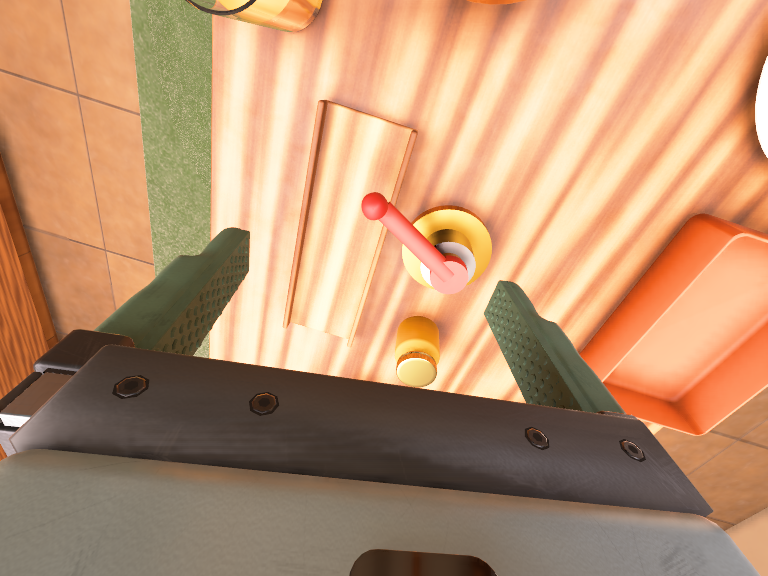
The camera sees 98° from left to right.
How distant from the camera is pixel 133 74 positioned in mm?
989

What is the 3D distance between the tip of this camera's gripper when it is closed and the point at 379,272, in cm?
23.8

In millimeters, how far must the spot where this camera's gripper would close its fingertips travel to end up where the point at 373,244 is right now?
216

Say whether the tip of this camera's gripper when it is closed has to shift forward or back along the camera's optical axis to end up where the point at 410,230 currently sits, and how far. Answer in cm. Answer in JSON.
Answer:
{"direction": "forward", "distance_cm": 13.2}

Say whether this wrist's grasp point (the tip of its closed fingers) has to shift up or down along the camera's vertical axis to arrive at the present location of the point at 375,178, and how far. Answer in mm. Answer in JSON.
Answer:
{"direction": "up", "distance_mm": 101}

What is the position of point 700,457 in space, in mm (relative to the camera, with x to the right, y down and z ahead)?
(1447, 775, 1540)

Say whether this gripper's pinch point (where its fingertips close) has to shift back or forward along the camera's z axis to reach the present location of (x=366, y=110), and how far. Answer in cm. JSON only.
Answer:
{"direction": "forward", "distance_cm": 15.4}

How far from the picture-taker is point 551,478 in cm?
5.7

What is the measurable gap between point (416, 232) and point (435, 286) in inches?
2.16

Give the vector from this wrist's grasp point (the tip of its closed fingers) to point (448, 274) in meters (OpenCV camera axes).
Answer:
(0.061, -0.006, 0.147)

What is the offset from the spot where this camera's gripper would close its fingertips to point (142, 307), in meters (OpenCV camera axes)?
(-0.059, 0.011, -0.066)

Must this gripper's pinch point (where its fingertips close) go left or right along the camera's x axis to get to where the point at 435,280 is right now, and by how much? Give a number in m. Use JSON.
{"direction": "right", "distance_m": 0.050}

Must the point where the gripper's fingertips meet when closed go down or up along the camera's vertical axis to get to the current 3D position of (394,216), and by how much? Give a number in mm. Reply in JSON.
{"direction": "up", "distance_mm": 53}

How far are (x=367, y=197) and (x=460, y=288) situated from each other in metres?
0.118

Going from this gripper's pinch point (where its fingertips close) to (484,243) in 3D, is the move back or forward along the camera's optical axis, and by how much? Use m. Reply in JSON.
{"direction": "forward", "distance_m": 0.188}

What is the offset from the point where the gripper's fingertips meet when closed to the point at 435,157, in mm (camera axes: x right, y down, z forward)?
(52, -118, 168)

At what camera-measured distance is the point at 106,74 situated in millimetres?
998

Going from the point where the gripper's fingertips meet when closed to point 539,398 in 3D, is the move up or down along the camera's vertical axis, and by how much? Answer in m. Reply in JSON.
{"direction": "down", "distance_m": 0.043}

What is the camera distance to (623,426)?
72 millimetres

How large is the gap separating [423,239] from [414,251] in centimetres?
1.3
